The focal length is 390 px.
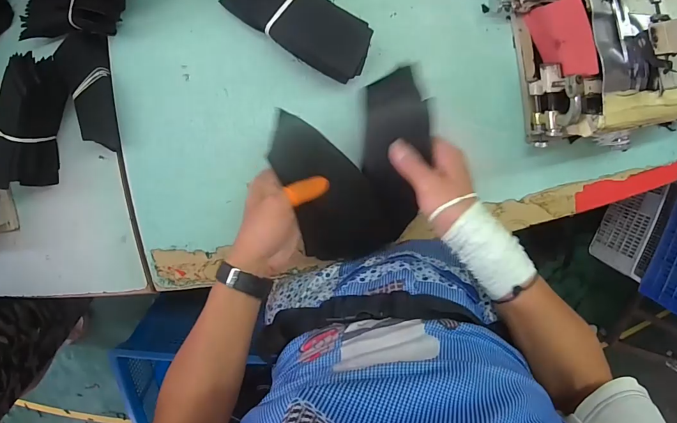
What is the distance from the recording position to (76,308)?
73.5cm

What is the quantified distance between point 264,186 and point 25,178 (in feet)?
1.008

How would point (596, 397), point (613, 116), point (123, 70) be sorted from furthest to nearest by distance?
1. point (123, 70)
2. point (613, 116)
3. point (596, 397)

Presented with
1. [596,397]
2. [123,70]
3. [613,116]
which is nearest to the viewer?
[596,397]

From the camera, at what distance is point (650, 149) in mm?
523

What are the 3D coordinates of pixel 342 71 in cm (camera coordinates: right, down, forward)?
(0.4, -14.2, 38.2)

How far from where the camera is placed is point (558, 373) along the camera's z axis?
12.15 inches

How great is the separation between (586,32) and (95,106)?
1.889 ft

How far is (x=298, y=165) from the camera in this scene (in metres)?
0.397

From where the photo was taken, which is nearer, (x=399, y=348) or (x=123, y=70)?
(x=399, y=348)

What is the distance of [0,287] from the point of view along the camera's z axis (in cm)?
45.4

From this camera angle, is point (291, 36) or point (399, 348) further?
point (291, 36)

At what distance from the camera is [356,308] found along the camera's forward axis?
0.350m

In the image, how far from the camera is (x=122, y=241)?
1.537 feet

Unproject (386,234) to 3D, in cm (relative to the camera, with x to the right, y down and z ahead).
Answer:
(5.4, 2.6, 44.4)

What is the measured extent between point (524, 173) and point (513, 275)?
0.214 meters

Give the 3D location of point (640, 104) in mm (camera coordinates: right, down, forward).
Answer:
(358, -112, 346)

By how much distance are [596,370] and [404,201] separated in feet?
0.911

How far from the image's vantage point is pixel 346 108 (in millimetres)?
432

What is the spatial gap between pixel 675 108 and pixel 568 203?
22.0 cm

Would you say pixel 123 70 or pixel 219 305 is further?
pixel 123 70

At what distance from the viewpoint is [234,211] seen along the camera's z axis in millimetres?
463

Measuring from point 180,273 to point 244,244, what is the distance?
162mm
